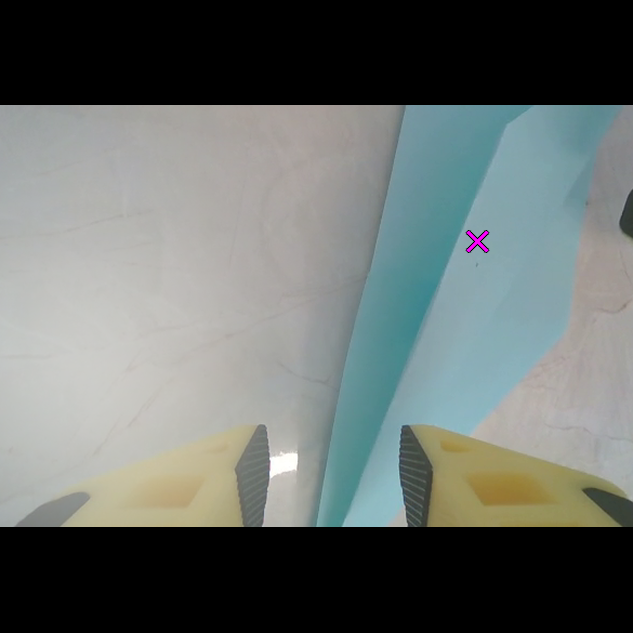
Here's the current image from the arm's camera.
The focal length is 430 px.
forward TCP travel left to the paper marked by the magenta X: 6.2 centimeters.
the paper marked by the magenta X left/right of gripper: Right.
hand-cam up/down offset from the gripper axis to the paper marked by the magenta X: 2.5 centimeters up.
